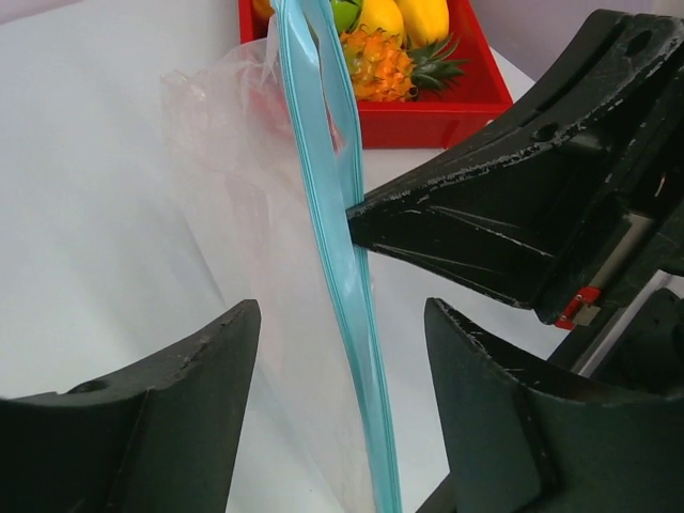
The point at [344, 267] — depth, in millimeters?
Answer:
approx. 153 mm
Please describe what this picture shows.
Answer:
Black gripper fingers are seen over a white surface, with another black gripper touching the light blue edge of a translucent plastic bag, and a red container holding a pineapple and other colorful fruit stands behind.
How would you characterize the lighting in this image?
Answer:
The scene is brightly and fairly evenly lit.
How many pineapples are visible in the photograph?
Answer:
There is one pineapple visible.
